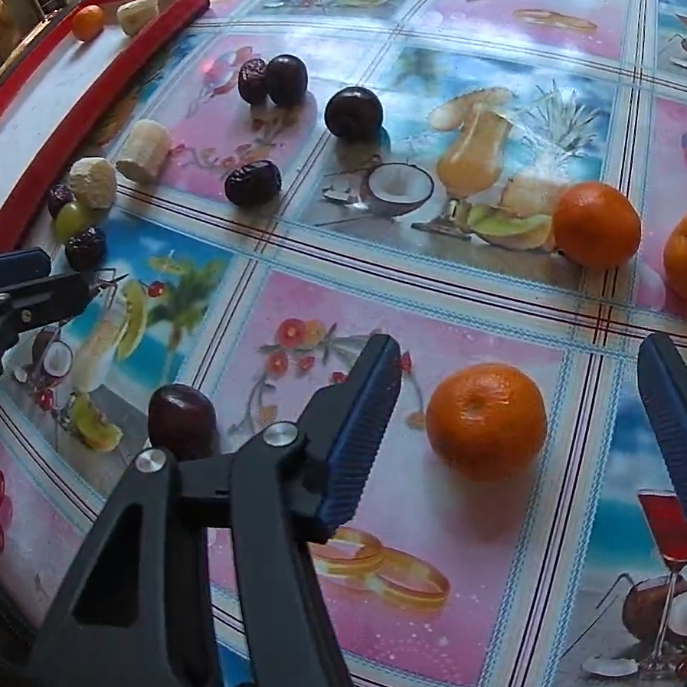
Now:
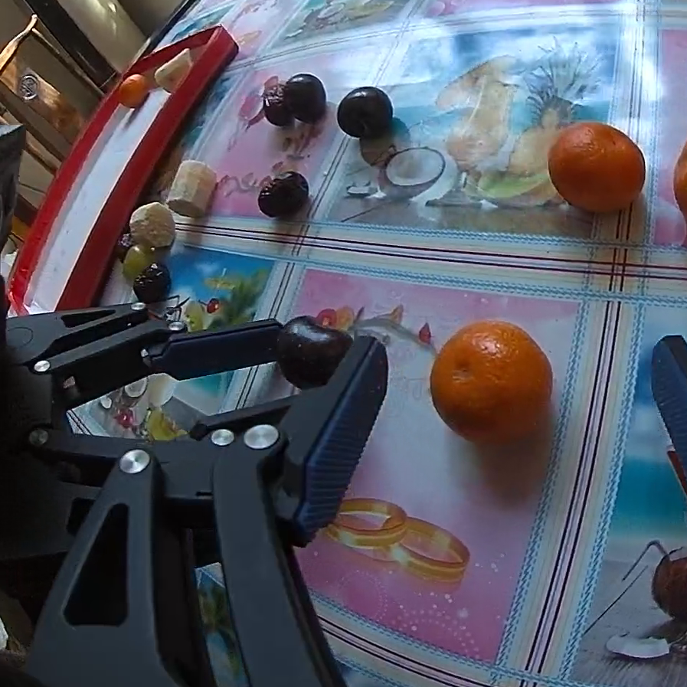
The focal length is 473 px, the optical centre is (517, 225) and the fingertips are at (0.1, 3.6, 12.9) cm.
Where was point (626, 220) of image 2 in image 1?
[611, 279]
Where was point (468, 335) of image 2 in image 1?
[470, 367]
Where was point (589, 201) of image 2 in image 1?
[589, 258]
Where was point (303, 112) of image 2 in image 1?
[282, 96]
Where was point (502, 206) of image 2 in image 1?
[491, 243]
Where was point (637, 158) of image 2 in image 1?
[637, 226]
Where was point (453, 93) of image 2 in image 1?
[445, 114]
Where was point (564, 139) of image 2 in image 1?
[574, 193]
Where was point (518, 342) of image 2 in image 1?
[518, 381]
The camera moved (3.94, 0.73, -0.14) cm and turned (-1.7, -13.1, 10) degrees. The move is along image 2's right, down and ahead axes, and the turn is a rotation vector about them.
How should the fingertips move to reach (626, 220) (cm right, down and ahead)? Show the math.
In image 1: (611, 279)
Lens distortion: small
Without the rotation = (611, 279) rotated by (1.7, 13.1, -10) degrees = (738, 240)
Shift in x = 738 - 626 = 112 px
Pixels from centre = 738 - 517 = 221 px
Depth = (focal length × move right - pixels from centre × move ahead) / shift = (473 × 3.94 - 221 × (-0.14)) / 112 = (1863.62 - (-30.94)) / 112 = 1894.56 / 112 = 16.9 cm
Right of the camera = (x - centre x) × depth / focal length = (626 - 517) × 16.9 / 473 = 3.9 cm
Down from the camera = (y - centre y) × depth / focal length = (220 - 225) × 16.9 / 473 = -0.2 cm
From the fingertips = (right, down, depth) - fingertips = (3.9, -0.2, 16.9) - (0.1, 3.6, 12.9) = (3.8, -3.8, 4.0) cm
Is that point where the fingertips would close? no
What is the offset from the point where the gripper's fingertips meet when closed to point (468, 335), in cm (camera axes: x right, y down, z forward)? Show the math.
In image 1: (470, 367)
Lens distortion: small
Without the rotation = (470, 367) rotated by (1.7, 13.1, -10) degrees = (602, 350)
Shift in x = 602 - 468 = 134 px
Pixels from centre = 602 - 517 = 85 px
Depth = (focal length × move right - pixels from centre × move ahead) / shift = (473 × 3.94 - 85 × (-0.14)) / 134 = (1863.62 - (-11.9)) / 134 = 1875.52 / 134 = 14.0 cm
Right of the camera = (x - centre x) × depth / focal length = (468 - 517) × 14.0 / 473 = -1.5 cm
Down from the camera = (y - centre y) × depth / focal length = (335 - 225) × 14.0 / 473 = 3.3 cm
From the fingertips = (right, down, depth) - fingertips = (-1.5, 3.3, 14.0) - (0.1, 3.6, 12.9) = (-1.6, -0.3, 1.1) cm
Is that point where the fingertips would close? maybe
